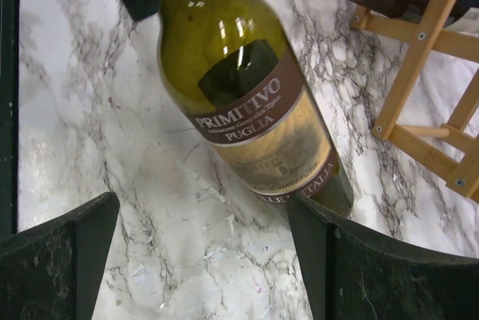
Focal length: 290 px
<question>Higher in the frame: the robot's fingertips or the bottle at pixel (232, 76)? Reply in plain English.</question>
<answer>In the frame, the bottle at pixel (232, 76) appears higher than the robot's fingertips.</answer>
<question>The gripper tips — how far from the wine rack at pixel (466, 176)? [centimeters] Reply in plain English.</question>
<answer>Straight-line range from the fingertips to the wine rack at pixel (466, 176): 25.9 centimeters.</answer>
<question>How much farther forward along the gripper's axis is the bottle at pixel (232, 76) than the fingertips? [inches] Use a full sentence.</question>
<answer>The remaining forward travel before the fingers are even with the bottle at pixel (232, 76) is 1.6 inches.</answer>
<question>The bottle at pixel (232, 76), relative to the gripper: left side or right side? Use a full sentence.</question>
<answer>In the photo, the bottle at pixel (232, 76) is found to the right of the gripper.</answer>
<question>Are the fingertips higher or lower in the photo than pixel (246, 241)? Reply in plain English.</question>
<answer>The fingertips are higher in the photo.</answer>
